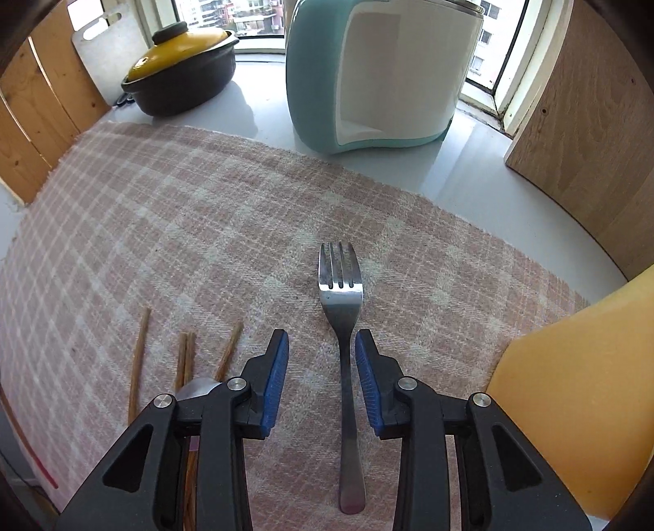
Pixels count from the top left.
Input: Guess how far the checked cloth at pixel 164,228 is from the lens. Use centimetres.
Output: 16.8
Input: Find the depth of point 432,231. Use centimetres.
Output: 16.5
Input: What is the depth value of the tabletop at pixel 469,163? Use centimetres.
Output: 20.0
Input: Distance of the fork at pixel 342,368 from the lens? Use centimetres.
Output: 13.2
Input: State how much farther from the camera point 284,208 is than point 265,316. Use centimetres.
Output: 2.7
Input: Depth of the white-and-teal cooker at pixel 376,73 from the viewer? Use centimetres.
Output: 12.1
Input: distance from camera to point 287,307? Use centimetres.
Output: 14.7
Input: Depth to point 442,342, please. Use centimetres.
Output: 13.7
